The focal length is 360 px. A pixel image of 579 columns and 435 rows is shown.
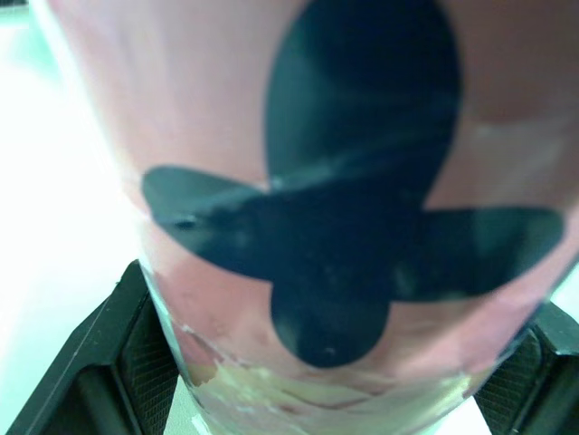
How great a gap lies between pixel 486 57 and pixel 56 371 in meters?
0.075

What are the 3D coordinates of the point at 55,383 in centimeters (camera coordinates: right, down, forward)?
(-3.6, 2.6, 5.4)

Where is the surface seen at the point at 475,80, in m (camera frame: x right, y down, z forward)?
(0.021, -0.016, 0.041)

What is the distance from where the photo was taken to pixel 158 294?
0.062 m

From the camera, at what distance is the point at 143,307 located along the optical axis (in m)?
0.065

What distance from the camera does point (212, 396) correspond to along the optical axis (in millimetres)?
66

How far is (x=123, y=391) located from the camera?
0.195 ft

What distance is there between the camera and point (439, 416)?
66 millimetres

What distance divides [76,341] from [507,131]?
73 millimetres

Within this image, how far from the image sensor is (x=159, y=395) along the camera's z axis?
0.225 ft

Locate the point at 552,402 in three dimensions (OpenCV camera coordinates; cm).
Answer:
(4.4, 3.1, 6.0)

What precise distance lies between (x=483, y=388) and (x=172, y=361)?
64mm

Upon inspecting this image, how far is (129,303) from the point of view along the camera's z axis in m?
0.065

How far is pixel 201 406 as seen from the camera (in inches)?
2.86

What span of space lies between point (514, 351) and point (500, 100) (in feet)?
0.156

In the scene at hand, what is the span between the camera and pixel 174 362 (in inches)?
2.85
